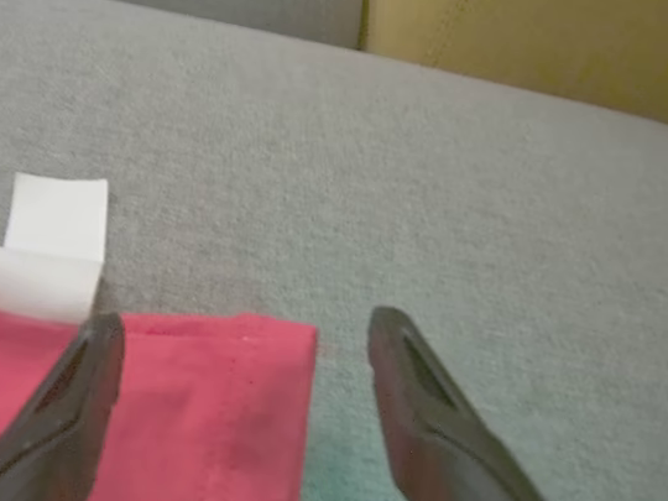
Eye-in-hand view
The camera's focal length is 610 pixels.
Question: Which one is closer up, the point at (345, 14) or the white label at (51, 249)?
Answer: the white label at (51, 249)

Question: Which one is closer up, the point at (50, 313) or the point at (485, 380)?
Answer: the point at (50, 313)

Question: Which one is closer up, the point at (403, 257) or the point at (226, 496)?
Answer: the point at (226, 496)

